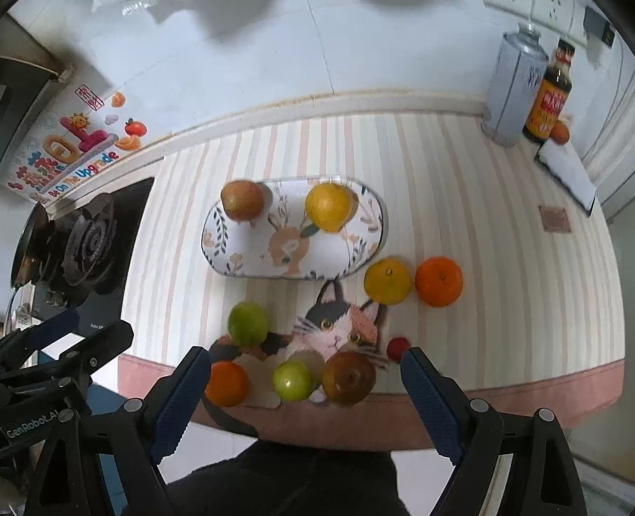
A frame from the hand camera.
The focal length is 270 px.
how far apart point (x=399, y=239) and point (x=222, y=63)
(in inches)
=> 16.4 inches.
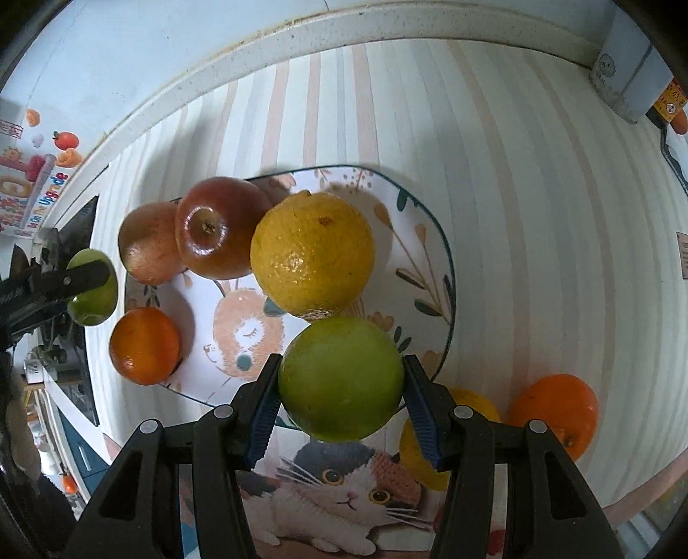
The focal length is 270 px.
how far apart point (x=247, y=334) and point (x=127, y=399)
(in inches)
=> 9.3 inches.
